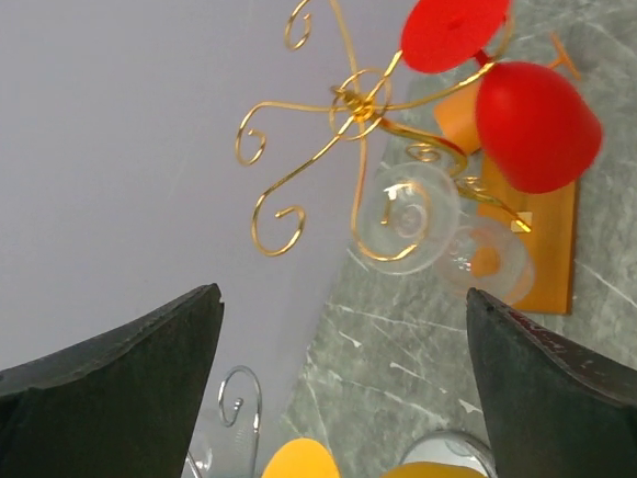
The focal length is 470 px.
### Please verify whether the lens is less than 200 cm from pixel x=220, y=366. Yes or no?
yes

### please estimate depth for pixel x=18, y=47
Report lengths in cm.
~45.7 cm

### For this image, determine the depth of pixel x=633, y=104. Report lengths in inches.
~20.1 in

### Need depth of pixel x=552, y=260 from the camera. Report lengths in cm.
~51.0 cm

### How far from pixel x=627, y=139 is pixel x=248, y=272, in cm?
~50.2 cm

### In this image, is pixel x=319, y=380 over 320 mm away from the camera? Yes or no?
yes

